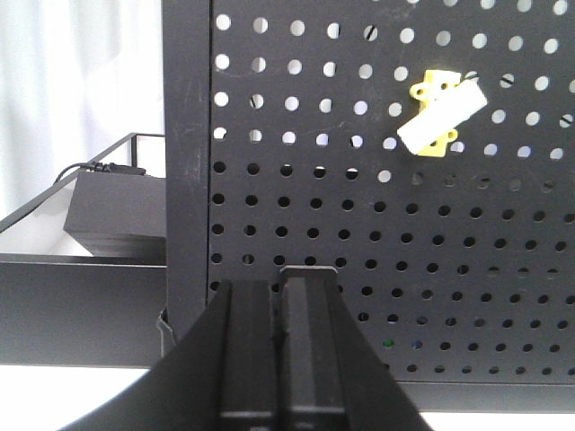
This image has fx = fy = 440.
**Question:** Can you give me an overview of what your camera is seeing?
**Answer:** A dark panel full of round holes stands upright, with a yellow piece and a pale rectangular piece near its upper right. To the left are a dark frame and a dark box-like part with a thin cable. My dark gripper reaches in from the bottom, and the background is mostly white.

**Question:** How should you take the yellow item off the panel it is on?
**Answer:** Grip it gently and pull straight out.

**Question:** Tell me whether the spot at pixel (459, 65) is closer to the camera than the black box located at (118, 216). Answer yes or no.
**Answer:** yes

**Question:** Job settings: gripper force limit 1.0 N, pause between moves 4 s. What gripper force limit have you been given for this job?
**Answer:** The gripper force limit is 1.0 N.

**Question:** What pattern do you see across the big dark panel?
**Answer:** It has a regular grid of round holes.

